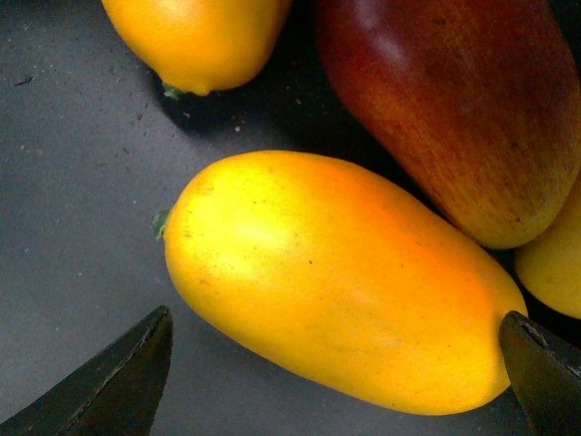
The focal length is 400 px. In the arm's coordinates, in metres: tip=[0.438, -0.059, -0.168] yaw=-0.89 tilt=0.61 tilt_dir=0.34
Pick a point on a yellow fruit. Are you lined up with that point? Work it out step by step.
Yellow fruit: at (197, 30)
Where the gripper would land if lowered vertically: (334, 324)
Gap right in the picture ≈ -0.035 m
Gap up in the picture ≈ 0.070 m
Picture right, in the arm's axes = (cos(yaw), sin(yaw)) = (cos(-0.89), sin(-0.89)) = (0.629, -0.777)
Picture up, in the arm's axes = (-sin(yaw), cos(yaw)) = (0.777, 0.629)
Move = gap right × picture right + gap up × picture up = -0.035 × (0.629, -0.777) + 0.070 × (0.777, 0.629) = (0.032, 0.071) m
Goal = tip + move = (0.438, -0.059) + (0.032, 0.071) = (0.470, 0.012) m
Distance to move = √(0.032² + 0.071²) = 0.078 m
Lined up (within 0.02 m)? 0.078 ≥ 0.02, so no
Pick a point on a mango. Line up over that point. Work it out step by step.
Mango: at (333, 280)
Where the gripper would land if lowered vertically: (334, 324)
Gap right in the picture ≈ -0.003 m
Gap up in the picture ≈ 0.012 m
Picture right, in the arm's axes = (cos(yaw), sin(yaw)) = (cos(-0.89), sin(-0.89)) = (0.629, -0.777)
Picture up, in the arm's axes = (-sin(yaw), cos(yaw)) = (0.777, 0.629)
Move = gap right × picture right + gap up × picture up = -0.003 × (0.629, -0.777) + 0.012 × (0.777, 0.629) = (0.007, 0.010) m
Goal = tip + move = (0.438, -0.059) + (0.007, 0.010) = (0.445, -0.049) m
Distance to move = √(0.007² + 0.010²) = 0.012 m
Already lined up (within 0.02 m)? 0.012 < 0.02, so yes
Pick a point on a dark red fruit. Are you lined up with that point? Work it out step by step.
Dark red fruit: at (464, 101)
Where the gripper would land if lowered vertically: (334, 324)
Gap right in the picture ≈ 0.027 m
Gap up in the picture ≈ 0.054 m
Picture right, in the arm's axes = (cos(yaw), sin(yaw)) = (cos(-0.89), sin(-0.89)) = (0.629, -0.777)
Picture up, in the arm's axes = (-sin(yaw), cos(yaw)) = (0.777, 0.629)
Move = gap right × picture right + gap up × picture up = 0.027 × (0.629, -0.777) + 0.054 × (0.777, 0.629) = (0.059, 0.013) m
Goal = tip + move = (0.438, -0.059) + (0.059, 0.013) = (0.497, -0.046) m
Distance to move = √(0.059² + 0.013²) = 0.060 m
Lined up (within 0.02 m)? 0.060 ≥ 0.02, so no
